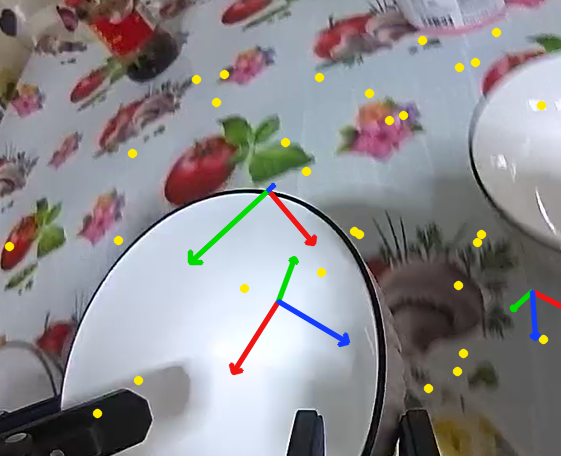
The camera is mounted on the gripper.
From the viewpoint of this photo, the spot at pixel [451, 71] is 32.3 centimetres away.
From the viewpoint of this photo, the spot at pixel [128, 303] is 17.2 centimetres away.
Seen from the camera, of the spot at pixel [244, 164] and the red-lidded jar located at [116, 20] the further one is the red-lidded jar located at [116, 20].
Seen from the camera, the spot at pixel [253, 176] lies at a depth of 35.2 centimetres.
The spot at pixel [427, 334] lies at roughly 22.8 centimetres from the camera.
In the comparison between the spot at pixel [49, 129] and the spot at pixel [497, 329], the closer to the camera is the spot at pixel [497, 329].
